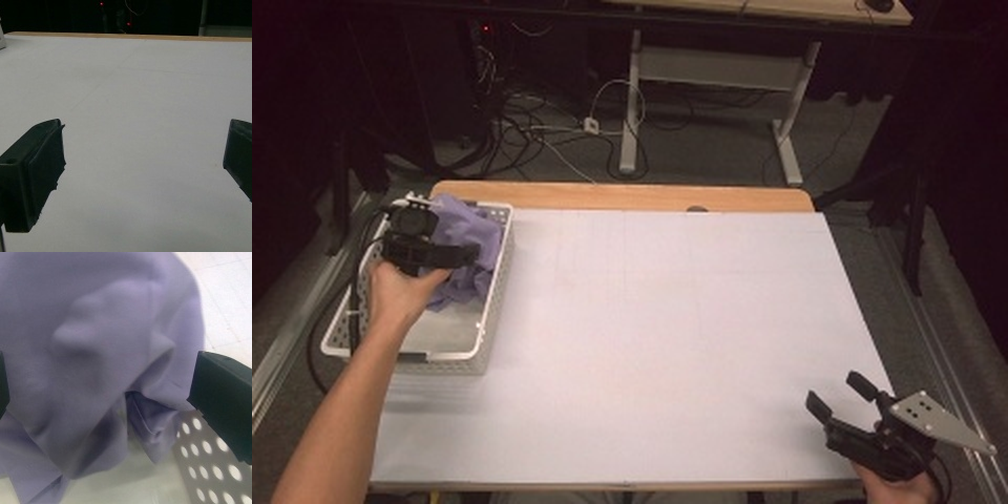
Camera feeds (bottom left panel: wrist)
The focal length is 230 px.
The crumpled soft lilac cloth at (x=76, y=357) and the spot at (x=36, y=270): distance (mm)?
about 35 millimetres

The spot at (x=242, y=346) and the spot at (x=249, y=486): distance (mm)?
about 165 millimetres

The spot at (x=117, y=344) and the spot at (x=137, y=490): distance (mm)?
about 141 millimetres

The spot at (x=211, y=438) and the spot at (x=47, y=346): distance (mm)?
about 110 millimetres

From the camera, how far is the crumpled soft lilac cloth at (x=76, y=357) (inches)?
about 3.6 inches

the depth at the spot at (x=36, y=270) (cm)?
about 7.2 centimetres

